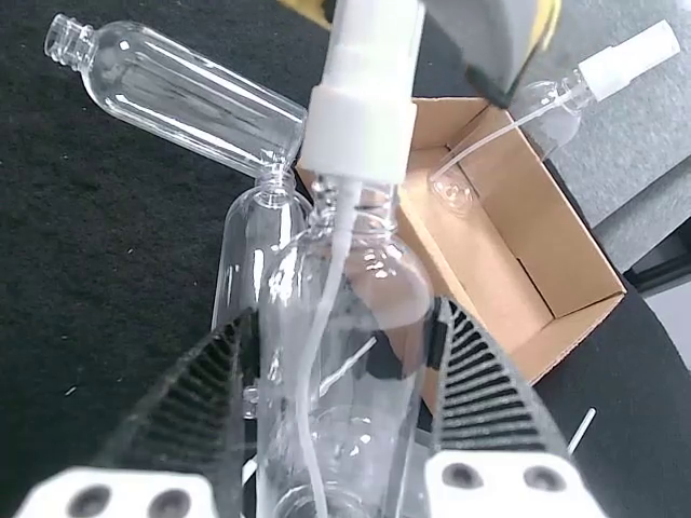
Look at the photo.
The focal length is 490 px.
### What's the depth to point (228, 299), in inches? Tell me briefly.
Point (228, 299) has a depth from the camera of 8.4 in.

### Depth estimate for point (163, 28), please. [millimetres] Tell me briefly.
From where the picture was taken, point (163, 28) is about 273 mm away.

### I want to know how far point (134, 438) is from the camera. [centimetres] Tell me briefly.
From the lens, point (134, 438) is about 8.6 cm away.

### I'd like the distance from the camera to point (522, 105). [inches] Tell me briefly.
Along the camera's viewing axis, point (522, 105) is 11.4 in out.

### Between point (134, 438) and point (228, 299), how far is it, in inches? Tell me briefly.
As the crow flies, point (228, 299) to point (134, 438) is 5.1 in.

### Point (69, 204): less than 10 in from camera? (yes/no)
Yes.

